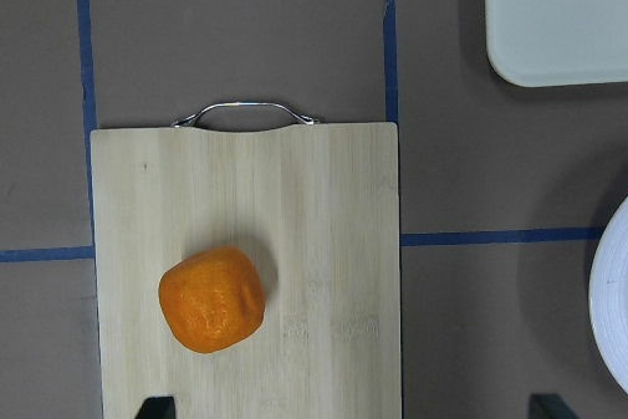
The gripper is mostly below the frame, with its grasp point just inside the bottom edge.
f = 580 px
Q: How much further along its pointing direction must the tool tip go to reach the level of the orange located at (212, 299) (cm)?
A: 23.0 centimeters
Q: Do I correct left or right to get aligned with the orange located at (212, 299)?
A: left
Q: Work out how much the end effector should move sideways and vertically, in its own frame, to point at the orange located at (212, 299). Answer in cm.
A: left: 7.4 centimeters, down: 3.1 centimeters
